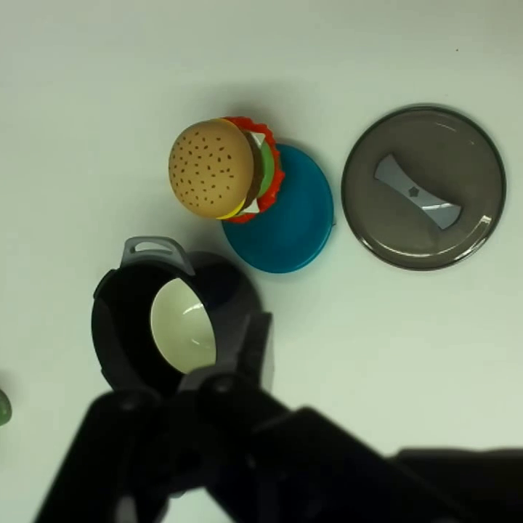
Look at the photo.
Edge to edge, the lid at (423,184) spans 11.3cm.
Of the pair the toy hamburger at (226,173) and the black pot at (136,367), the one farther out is the black pot.
